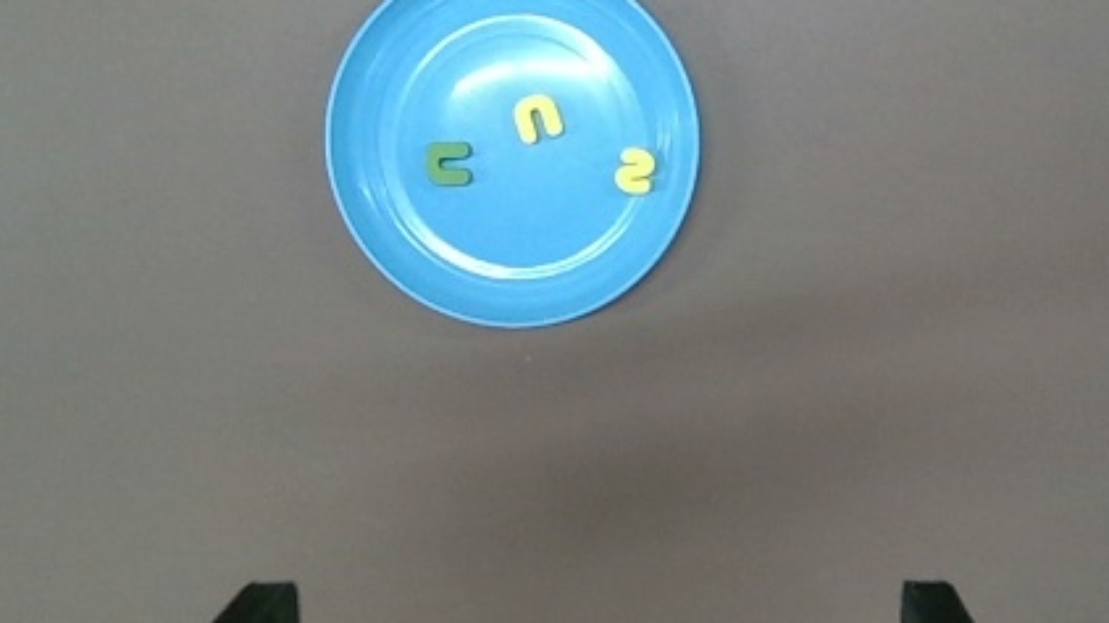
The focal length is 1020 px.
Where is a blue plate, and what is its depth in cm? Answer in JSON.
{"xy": [511, 109], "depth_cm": 55.3}
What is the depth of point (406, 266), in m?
0.552
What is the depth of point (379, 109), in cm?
54.8
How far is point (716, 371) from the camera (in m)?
0.576
